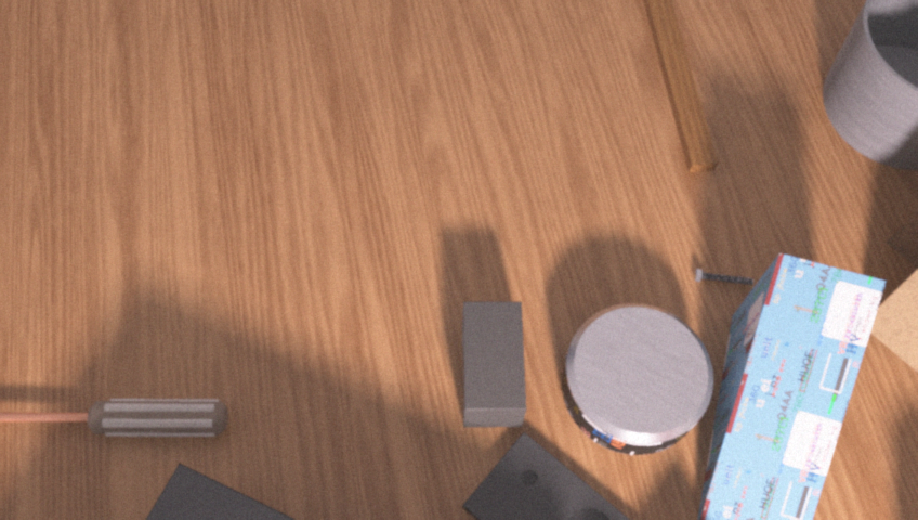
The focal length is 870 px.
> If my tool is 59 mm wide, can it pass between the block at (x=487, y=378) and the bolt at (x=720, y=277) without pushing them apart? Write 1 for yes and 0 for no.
1
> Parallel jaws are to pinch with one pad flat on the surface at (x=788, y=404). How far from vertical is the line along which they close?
31 deg
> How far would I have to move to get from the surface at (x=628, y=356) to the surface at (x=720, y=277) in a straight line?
101 mm
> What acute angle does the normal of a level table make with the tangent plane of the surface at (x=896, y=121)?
3 deg
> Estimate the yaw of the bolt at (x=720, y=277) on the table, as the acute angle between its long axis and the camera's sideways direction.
8 deg
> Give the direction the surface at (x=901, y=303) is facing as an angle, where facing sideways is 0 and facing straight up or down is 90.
28 deg
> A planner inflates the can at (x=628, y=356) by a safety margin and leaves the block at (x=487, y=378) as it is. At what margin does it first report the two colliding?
24 mm
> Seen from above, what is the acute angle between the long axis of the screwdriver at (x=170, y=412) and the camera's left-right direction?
0 deg
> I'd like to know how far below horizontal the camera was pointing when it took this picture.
63 deg
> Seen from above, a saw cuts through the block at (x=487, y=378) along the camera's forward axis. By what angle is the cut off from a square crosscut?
89 deg
